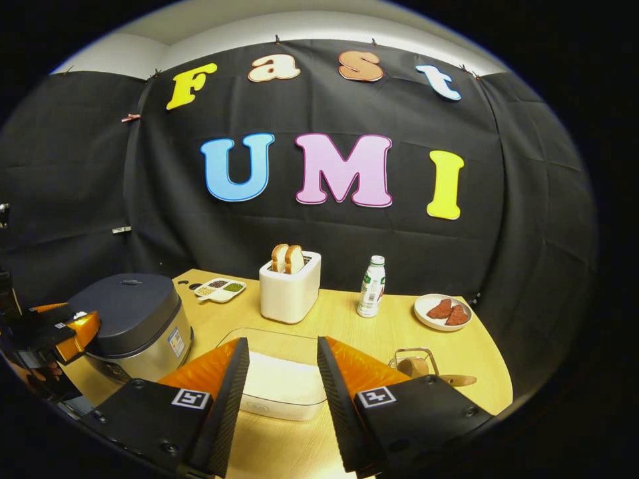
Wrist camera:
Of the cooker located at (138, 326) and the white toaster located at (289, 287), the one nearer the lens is the cooker.
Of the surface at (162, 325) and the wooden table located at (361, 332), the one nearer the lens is the surface at (162, 325).
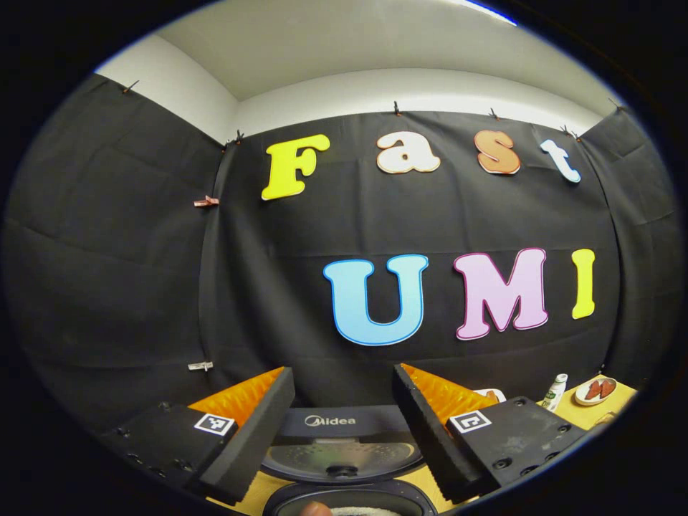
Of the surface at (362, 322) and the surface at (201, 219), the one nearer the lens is the surface at (362, 322).
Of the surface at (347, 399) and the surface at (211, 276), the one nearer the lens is the surface at (347, 399).
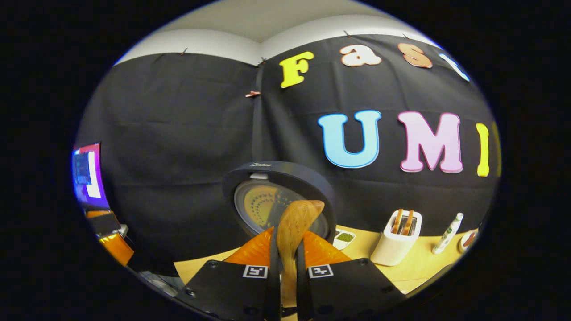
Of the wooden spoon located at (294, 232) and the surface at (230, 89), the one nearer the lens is the wooden spoon located at (294, 232).
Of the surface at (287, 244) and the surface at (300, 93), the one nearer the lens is the surface at (287, 244).
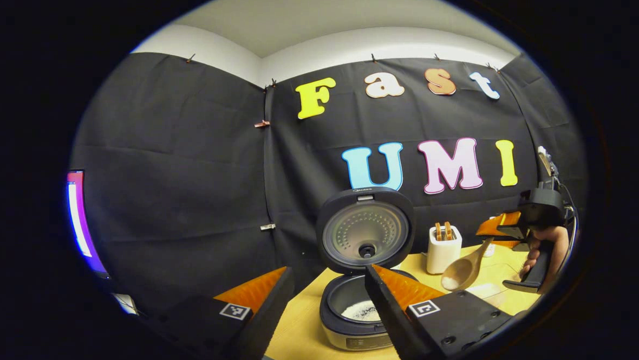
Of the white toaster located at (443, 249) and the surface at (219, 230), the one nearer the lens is the white toaster located at (443, 249).
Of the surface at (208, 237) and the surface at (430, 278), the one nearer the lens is the surface at (430, 278).
